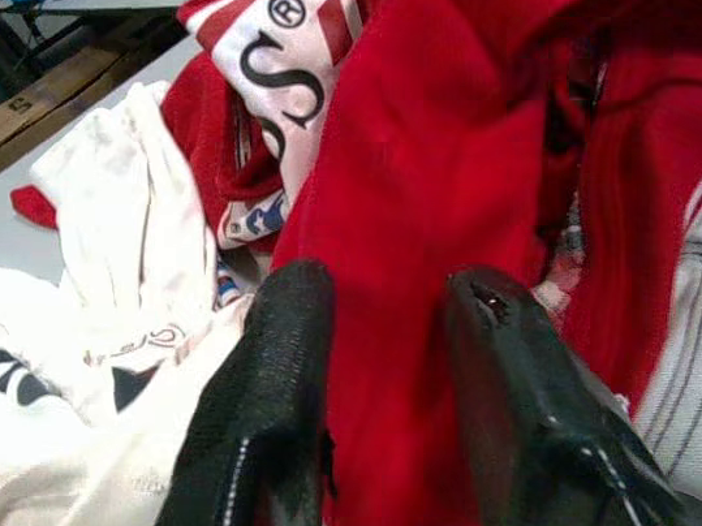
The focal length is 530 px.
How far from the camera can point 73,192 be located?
0.403 m

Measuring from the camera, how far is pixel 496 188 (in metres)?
0.119

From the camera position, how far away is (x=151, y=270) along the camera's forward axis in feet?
1.041

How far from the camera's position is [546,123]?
0.459ft

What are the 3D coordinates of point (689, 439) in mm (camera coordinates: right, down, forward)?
(89, 46, 140)

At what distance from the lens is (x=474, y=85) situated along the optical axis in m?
0.121

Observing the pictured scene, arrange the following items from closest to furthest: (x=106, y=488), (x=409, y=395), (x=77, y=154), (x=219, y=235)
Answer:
(x=409, y=395) < (x=106, y=488) < (x=219, y=235) < (x=77, y=154)

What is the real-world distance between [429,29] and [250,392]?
0.306ft

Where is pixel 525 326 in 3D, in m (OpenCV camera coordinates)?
(0.024, 0.009, 0.073)

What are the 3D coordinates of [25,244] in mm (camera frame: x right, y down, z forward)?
(-263, -15, 421)

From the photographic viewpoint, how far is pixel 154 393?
0.208 metres

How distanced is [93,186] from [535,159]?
1.193 ft

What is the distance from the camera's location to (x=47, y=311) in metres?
0.320

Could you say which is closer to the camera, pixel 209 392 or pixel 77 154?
pixel 209 392

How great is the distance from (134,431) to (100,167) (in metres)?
0.269

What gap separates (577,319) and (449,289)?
70 millimetres

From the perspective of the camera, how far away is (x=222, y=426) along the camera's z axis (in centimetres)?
6.1

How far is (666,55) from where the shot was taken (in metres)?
0.135

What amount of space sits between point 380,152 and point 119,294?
0.803ft

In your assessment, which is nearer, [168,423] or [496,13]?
[496,13]

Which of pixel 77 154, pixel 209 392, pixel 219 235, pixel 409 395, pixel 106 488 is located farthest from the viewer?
pixel 77 154

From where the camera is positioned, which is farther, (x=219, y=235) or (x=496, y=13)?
(x=219, y=235)

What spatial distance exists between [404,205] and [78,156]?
392 mm
